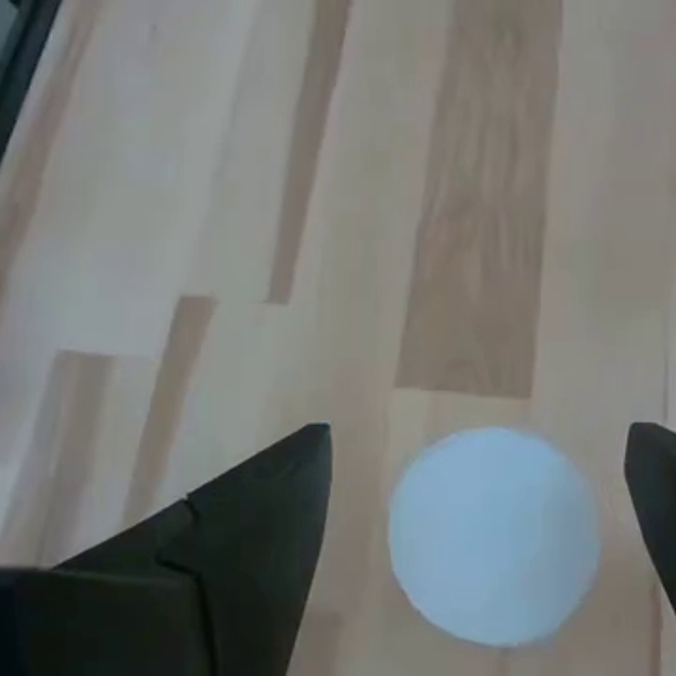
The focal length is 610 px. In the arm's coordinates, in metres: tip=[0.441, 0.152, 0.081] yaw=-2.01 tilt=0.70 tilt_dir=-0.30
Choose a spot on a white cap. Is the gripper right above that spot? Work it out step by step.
White cap: pixel (491, 536)
Where the gripper would land: (485, 465)
Gap right in the image ~ 0.001 m
Gap up in the image ~ -0.015 m
Image right, in the arm's axes = (cos(yaw), sin(yaw)) = (cos(-2.01), sin(-2.01)) = (-0.425, -0.905)
Image up, in the arm's axes = (-sin(yaw), cos(yaw)) = (0.905, -0.425)
Move = gap right * image right + gap up * image up = 0.001 * (-0.425, -0.905) + (-0.015) * (0.905, -0.425) = (-0.014, 0.005) m
Target = tip + move = (0.441, 0.152) + (-0.014, 0.005) = (0.427, 0.157) m
Distance to move = sqrt((-0.014)**2 + 0.005**2) = 0.015 m
Lined up (within 0.02 m)? 0.015 < 0.02, so yes
